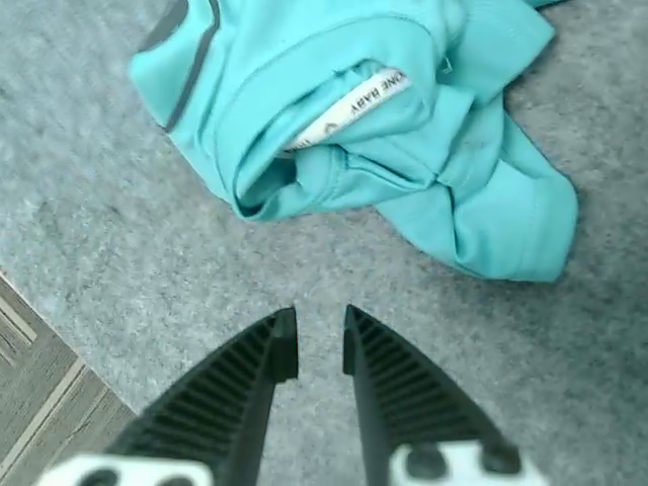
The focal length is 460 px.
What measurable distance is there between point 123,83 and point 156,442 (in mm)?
223

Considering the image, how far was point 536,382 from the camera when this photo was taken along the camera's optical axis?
20.3cm

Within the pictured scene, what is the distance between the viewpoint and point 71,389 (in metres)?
1.054

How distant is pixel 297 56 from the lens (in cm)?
18.0

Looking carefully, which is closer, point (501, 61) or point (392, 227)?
point (501, 61)

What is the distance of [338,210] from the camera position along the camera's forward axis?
22.4cm

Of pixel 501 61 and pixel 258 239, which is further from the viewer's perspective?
pixel 258 239

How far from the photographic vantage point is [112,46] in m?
0.252

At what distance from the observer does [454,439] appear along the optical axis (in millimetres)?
82

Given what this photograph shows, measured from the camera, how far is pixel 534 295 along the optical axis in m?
0.204

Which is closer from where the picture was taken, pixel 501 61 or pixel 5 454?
pixel 501 61

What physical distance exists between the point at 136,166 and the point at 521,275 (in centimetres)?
20.1

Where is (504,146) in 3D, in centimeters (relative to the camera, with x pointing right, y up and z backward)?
(8.1, 4.3, -20.5)

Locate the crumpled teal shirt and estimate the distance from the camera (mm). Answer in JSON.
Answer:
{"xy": [385, 131], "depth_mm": 181}

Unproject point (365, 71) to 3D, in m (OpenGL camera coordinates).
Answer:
(0.016, 0.064, -0.171)

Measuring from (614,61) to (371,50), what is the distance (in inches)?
4.41

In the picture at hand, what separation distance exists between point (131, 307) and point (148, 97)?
11.4cm

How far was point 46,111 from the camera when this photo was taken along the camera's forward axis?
0.261 meters
